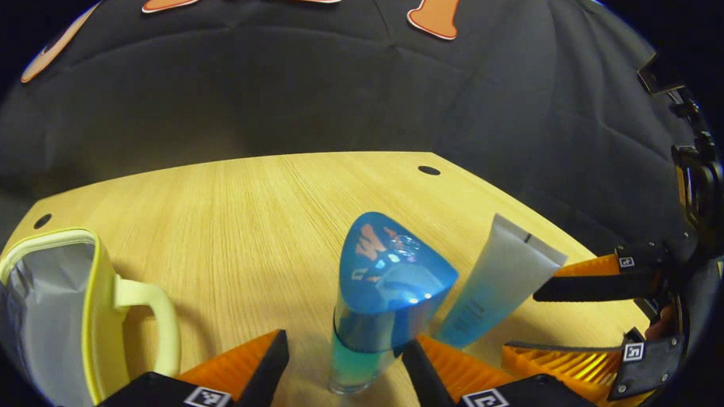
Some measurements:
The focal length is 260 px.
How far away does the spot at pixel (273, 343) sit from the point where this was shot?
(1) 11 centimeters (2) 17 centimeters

1

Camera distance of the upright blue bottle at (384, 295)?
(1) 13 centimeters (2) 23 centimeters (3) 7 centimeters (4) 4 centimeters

3

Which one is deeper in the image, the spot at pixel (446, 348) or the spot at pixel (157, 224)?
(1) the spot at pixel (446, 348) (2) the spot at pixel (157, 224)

2

